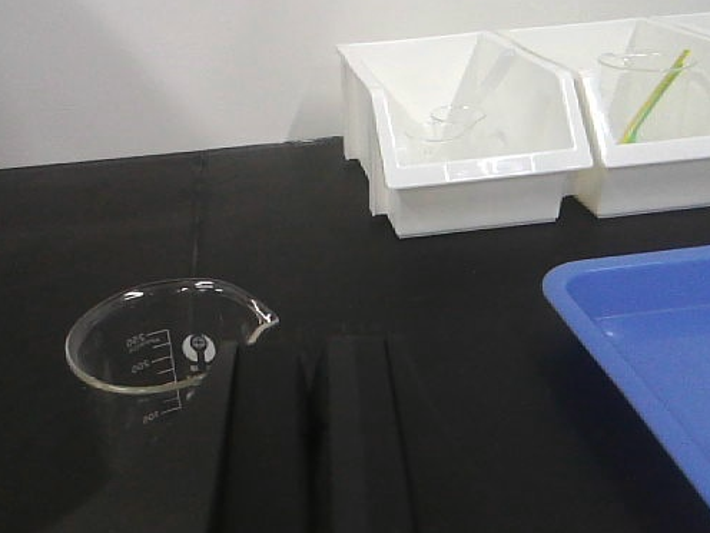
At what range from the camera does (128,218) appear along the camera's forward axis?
60.5 cm

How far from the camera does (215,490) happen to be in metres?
0.08

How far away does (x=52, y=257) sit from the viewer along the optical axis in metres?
0.55

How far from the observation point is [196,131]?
750 mm

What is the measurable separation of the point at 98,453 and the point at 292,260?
8.34 inches

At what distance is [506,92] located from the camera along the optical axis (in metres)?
0.62

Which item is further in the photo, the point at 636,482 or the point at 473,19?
the point at 473,19

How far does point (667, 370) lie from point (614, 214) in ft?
0.64

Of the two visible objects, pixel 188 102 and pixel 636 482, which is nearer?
pixel 636 482

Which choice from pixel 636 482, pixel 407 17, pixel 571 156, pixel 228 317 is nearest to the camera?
pixel 228 317

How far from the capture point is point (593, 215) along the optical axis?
574 mm

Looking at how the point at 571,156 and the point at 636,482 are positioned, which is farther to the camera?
the point at 571,156

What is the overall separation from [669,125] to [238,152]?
1.373 ft

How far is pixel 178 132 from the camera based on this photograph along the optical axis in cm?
74.8

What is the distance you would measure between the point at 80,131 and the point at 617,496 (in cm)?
62.1

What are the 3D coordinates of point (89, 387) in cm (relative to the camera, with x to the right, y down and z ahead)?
(-10.0, 4.6, 26.5)

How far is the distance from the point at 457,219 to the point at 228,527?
1.597 ft

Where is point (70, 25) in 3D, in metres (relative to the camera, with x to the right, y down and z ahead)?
(-0.285, -0.242, 0.678)

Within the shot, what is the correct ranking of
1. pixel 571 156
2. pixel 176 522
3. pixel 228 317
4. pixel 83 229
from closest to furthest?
pixel 176 522 < pixel 228 317 < pixel 571 156 < pixel 83 229

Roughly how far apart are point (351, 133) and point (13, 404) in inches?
15.96

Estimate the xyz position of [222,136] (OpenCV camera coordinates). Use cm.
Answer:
(-14.5, -14.3, 75.8)

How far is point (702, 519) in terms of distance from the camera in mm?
321

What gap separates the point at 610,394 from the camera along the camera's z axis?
15.38 inches
